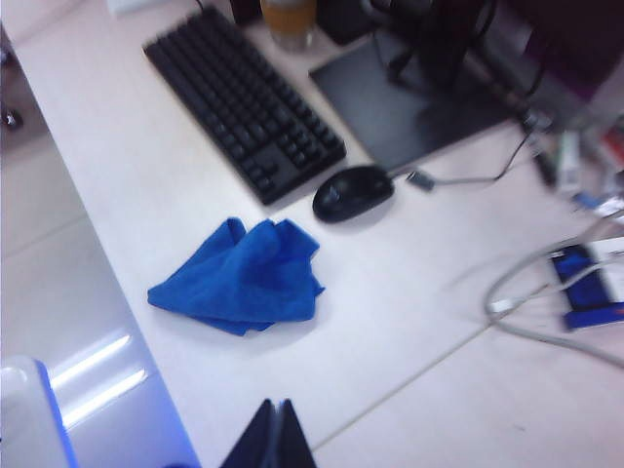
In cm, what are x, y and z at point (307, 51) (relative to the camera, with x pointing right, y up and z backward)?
(-1.6, 29.6, -72.6)

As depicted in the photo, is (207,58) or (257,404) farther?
(207,58)

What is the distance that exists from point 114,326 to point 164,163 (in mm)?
896

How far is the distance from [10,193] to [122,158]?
1302 mm

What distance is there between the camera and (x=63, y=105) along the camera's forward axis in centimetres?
69.5

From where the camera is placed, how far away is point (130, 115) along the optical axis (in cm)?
68.0

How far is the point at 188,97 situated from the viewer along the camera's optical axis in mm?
653

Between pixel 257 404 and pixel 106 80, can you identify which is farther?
pixel 106 80

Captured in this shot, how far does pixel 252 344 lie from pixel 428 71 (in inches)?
18.40

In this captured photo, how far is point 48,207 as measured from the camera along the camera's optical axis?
5.218 ft

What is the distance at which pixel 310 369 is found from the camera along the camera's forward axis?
49.1 cm

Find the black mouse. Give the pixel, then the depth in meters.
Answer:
(354, 191), 0.559 meters

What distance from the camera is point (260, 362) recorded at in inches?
19.56

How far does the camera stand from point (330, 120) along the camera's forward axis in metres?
0.66

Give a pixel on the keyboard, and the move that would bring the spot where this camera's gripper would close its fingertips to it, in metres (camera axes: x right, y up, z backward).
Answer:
[244, 103], offset (-0.096, 0.221, -0.537)

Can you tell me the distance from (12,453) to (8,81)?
6.444 ft

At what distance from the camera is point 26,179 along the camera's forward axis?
5.432ft

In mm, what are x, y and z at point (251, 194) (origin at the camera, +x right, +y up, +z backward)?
(-91, 52, -603)

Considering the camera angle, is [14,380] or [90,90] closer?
[14,380]
